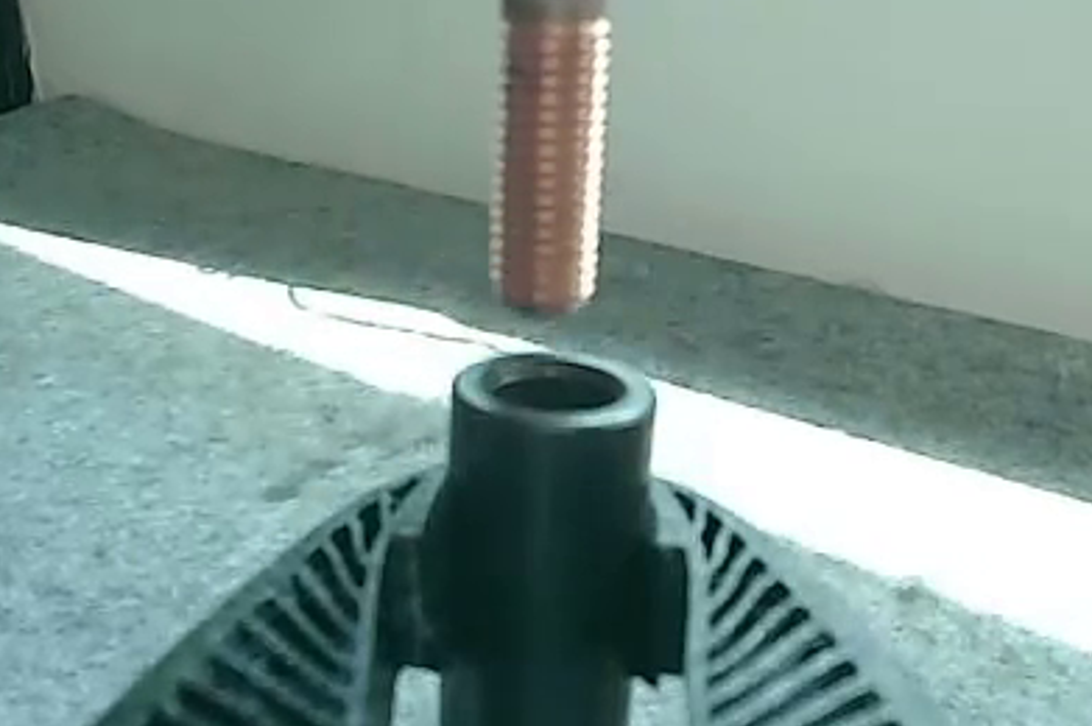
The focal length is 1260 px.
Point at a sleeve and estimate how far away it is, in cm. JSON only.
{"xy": [548, 431], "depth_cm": 11.2}
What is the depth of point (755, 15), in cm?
51.0
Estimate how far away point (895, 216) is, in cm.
50.9
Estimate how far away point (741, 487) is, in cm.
39.6
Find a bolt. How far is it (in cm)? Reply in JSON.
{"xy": [554, 166], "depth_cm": 10.5}
